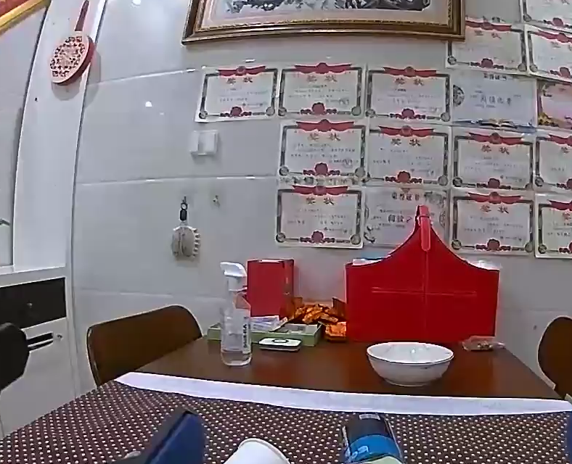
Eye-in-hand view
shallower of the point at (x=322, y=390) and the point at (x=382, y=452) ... The point at (x=382, y=452).
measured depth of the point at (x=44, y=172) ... 1.7m.
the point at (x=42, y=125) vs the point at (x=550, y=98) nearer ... The point at (x=550, y=98).
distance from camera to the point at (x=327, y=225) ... 1.4m.
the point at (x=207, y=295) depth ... 1.5m.
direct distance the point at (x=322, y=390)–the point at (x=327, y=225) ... 0.7m.
